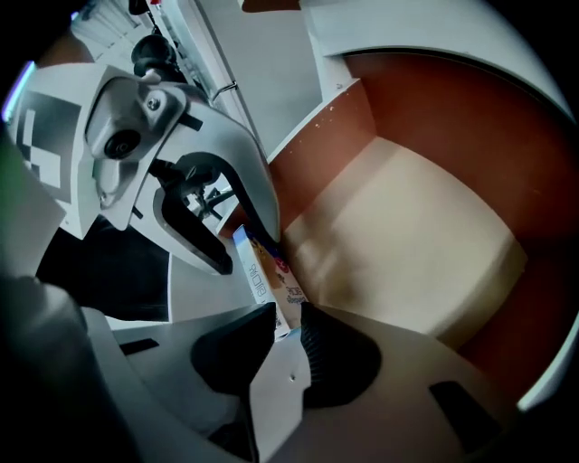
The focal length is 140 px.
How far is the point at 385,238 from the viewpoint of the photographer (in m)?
0.120

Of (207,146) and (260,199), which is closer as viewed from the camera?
(207,146)

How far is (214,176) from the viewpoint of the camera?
2.191ft

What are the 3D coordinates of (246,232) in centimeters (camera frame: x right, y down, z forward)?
(-4.4, -0.1, 13.2)

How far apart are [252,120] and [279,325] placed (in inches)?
21.54

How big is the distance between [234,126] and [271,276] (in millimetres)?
114

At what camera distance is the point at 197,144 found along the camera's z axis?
0.062m

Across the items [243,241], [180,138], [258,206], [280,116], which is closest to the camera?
[180,138]

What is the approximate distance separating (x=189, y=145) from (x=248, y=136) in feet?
0.117

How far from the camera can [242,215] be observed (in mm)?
144

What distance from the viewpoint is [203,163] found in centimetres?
7.3

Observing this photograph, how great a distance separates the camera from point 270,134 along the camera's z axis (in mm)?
432

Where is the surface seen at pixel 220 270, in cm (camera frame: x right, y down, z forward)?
(-6.1, 3.2, 10.9)

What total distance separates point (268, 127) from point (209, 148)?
479mm

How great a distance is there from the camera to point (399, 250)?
10.9 cm

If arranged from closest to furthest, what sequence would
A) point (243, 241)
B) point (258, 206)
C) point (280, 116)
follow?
point (258, 206) → point (243, 241) → point (280, 116)

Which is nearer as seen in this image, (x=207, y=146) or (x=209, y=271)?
(x=207, y=146)

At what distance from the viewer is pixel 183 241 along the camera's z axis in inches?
3.56

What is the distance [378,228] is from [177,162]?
0.588 feet

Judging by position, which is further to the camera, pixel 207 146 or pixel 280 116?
pixel 280 116

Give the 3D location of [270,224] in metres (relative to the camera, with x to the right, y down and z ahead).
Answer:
(-0.015, -0.007, 0.104)

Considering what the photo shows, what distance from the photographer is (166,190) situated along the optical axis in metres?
0.081

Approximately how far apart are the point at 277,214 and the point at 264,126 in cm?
48.1
